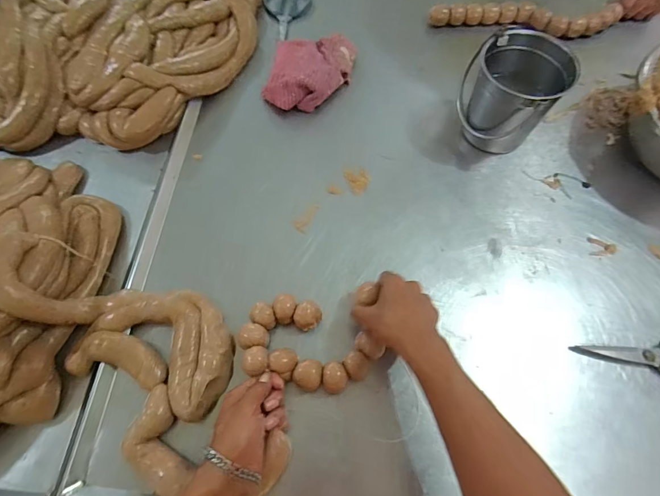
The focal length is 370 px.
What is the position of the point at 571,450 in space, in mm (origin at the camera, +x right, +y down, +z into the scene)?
(290, 243, 456)

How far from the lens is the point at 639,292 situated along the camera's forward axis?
1.743ft

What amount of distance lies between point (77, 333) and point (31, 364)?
0.068 m

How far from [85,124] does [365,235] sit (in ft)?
1.688

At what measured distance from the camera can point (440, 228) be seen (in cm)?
57.3

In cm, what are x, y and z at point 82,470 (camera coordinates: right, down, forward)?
(-29.0, 26.0, 43.0)

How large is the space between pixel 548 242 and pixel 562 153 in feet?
0.558

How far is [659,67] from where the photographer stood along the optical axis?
0.548m

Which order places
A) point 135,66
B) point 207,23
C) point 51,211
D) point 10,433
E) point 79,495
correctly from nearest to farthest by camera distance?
point 79,495 < point 10,433 < point 51,211 < point 135,66 < point 207,23

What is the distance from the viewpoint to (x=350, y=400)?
1.584 ft

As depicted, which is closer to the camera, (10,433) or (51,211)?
(10,433)

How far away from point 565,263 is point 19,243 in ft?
2.409

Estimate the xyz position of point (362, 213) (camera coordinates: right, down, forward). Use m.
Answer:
(0.050, -0.053, 0.579)

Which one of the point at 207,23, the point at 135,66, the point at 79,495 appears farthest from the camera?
the point at 207,23

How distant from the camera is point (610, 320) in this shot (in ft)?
1.666

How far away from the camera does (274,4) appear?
0.771 meters

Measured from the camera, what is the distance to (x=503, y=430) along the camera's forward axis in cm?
31.5

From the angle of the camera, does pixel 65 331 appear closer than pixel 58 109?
Yes

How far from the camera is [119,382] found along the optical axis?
18.73 inches

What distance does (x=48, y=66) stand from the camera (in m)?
0.629

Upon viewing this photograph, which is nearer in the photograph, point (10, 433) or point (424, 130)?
point (10, 433)

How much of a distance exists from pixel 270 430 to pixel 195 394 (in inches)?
4.02

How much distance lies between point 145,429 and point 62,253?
0.872 ft
